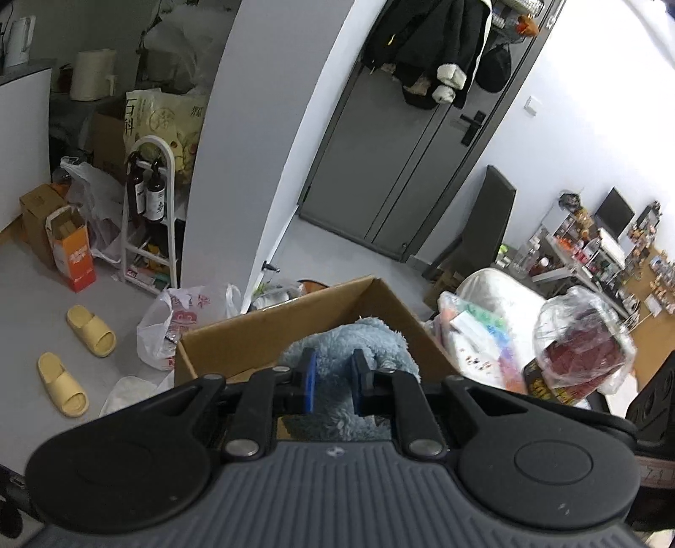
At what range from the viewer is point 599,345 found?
0.859ft

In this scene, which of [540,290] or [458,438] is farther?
[540,290]

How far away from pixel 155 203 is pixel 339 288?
751mm

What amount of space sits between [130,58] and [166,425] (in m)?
1.93

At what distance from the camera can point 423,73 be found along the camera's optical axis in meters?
1.10

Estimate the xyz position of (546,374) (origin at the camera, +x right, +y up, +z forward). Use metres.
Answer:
(0.255, -0.112, 0.303)

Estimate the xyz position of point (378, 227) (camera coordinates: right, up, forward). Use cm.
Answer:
(26.7, 32.4, 184.9)

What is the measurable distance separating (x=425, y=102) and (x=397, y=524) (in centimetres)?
158.4

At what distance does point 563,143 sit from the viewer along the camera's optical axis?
1294 mm

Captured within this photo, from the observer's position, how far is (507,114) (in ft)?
4.24

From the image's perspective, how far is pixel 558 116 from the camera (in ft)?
3.97

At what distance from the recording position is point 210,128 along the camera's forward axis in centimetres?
68.3

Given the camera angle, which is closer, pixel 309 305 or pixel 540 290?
pixel 309 305

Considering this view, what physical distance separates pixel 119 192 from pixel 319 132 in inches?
33.71

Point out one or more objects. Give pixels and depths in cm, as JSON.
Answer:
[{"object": "bottle rack", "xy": [146, 211], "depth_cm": 79.3}]

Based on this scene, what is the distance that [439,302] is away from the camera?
0.42 metres

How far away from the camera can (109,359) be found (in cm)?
82.3

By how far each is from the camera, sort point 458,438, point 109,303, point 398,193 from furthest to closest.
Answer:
point 398,193
point 109,303
point 458,438
